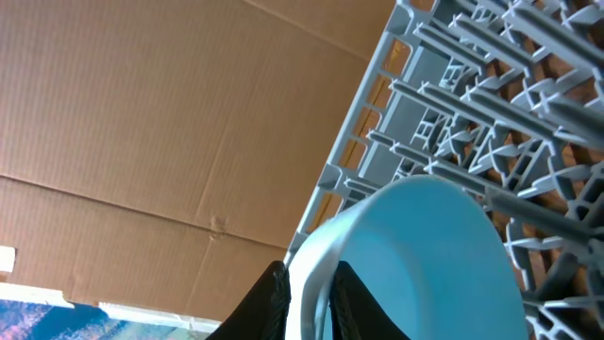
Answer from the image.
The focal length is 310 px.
Is the distance from the camera to the spot at (x=170, y=245) greater than the distance to the spot at (x=111, y=77)?
Yes.
Distance of the spot at (x=128, y=158) from the lens in inches?
19.5
I'd like the distance from the camera to the spot at (x=237, y=31). (Unit: inches)
18.3
Is the spot at (x=78, y=152) out past 50 inches from the camera?
No.
What is the distance between the camera and the spot at (x=343, y=64) in inches?
20.1
Need depth of the spot at (x=584, y=98) from the camera. (Unit: inches)
8.2
